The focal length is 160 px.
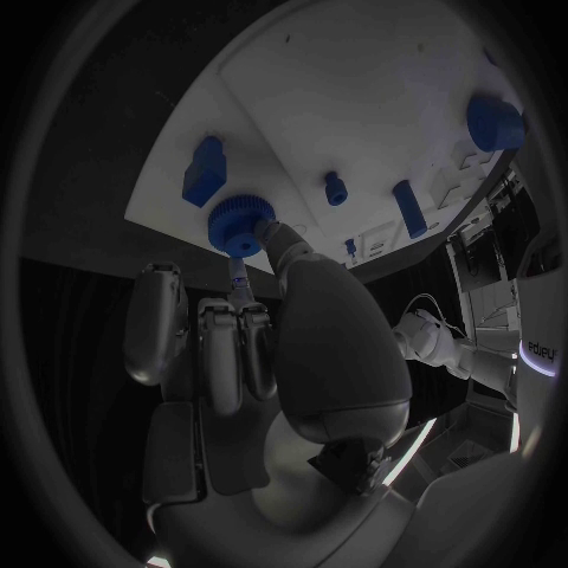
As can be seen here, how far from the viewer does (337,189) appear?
0.085 m

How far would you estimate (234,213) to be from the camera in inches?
4.34

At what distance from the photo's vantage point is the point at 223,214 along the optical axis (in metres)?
0.108

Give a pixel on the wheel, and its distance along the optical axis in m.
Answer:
[240,224], 0.118 m

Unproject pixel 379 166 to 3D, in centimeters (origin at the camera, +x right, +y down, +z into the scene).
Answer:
(6.7, -6.4, 8.5)

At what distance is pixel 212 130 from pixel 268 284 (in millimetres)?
290

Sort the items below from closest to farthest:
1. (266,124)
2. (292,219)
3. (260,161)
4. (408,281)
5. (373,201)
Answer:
(266,124), (260,161), (373,201), (292,219), (408,281)

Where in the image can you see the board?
(355, 95)

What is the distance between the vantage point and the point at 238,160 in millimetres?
83

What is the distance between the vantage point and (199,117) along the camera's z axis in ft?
0.180

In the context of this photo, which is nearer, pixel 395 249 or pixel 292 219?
pixel 292 219

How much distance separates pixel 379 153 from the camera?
2.97 inches

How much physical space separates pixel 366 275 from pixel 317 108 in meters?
0.542

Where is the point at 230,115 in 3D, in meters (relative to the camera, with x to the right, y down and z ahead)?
(-0.025, -0.066, 0.059)

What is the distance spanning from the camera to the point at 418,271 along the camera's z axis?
1.137m

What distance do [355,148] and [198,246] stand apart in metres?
0.166

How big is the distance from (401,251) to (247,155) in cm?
43.3

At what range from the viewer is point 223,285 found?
29.5 centimetres
